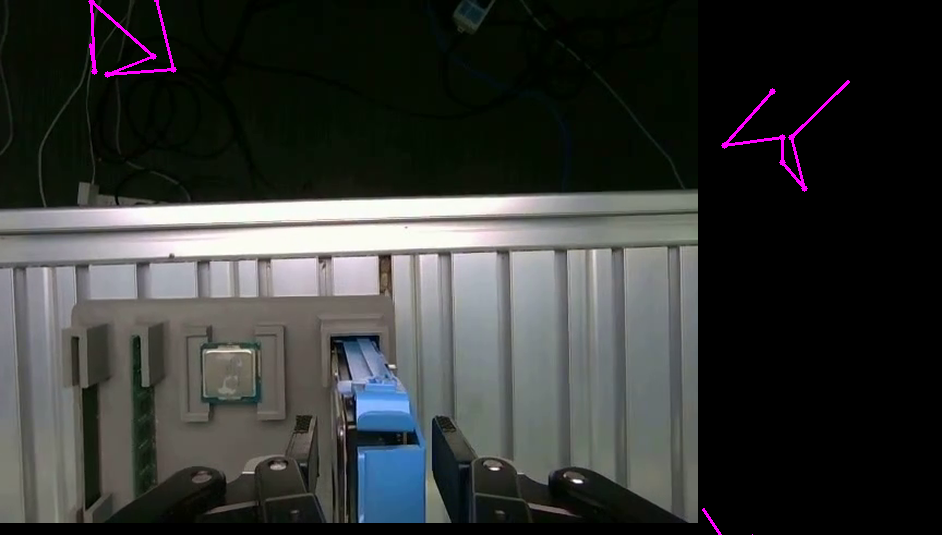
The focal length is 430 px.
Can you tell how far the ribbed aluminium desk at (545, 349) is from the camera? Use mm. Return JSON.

{"estimate_mm": 288}

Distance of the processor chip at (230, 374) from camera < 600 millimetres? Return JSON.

{"estimate": true}

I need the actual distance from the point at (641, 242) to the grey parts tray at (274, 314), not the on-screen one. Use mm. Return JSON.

{"estimate_mm": 249}

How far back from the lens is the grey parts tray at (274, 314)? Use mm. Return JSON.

{"estimate_mm": 273}

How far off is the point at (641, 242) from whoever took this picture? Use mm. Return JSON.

{"estimate_mm": 288}

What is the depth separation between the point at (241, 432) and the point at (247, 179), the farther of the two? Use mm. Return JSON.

{"estimate_mm": 810}

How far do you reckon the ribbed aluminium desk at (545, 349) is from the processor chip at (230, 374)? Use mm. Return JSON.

{"estimate_mm": 206}

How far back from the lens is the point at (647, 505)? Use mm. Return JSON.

{"estimate_mm": 93}

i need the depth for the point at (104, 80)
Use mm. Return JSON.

{"estimate_mm": 1071}

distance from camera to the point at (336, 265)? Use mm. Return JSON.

{"estimate_mm": 282}

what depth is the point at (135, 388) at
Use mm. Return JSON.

{"estimate_mm": 247}

